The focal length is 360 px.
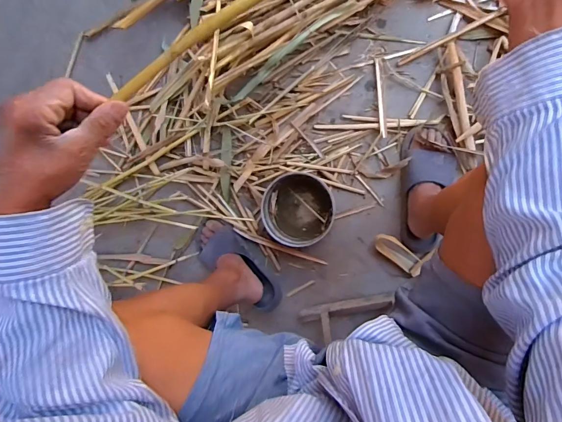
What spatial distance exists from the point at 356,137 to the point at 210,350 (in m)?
0.556

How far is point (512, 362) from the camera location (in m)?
0.279

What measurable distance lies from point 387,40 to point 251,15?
304mm

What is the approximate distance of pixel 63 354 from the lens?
13.14 inches

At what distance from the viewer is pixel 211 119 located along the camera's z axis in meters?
0.848

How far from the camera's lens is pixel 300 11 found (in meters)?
0.727

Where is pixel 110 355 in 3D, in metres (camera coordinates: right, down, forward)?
(-0.164, 0.139, 0.360)

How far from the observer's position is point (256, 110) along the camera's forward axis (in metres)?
0.854

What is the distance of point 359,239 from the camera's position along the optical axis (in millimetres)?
852

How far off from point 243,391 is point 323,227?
42.4cm

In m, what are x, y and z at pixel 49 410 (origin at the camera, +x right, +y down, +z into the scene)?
(-0.200, 0.173, 0.326)

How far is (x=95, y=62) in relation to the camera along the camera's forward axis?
91.9cm

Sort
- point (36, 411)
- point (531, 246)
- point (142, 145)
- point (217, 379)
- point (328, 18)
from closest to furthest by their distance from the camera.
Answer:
point (531, 246), point (36, 411), point (217, 379), point (328, 18), point (142, 145)

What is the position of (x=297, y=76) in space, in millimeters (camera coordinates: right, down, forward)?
(38, -310, 841)

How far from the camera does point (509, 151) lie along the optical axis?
1.029 feet

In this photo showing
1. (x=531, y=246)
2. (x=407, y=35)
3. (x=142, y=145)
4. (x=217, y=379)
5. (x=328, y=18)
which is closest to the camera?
(x=531, y=246)

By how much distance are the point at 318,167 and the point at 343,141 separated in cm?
8.2

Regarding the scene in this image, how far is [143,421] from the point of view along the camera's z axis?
34.4 cm

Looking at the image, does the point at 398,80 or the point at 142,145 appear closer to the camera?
the point at 398,80

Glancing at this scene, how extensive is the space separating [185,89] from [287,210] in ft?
1.203

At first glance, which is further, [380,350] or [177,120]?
[177,120]

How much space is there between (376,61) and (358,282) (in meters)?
0.508

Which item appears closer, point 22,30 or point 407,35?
point 407,35
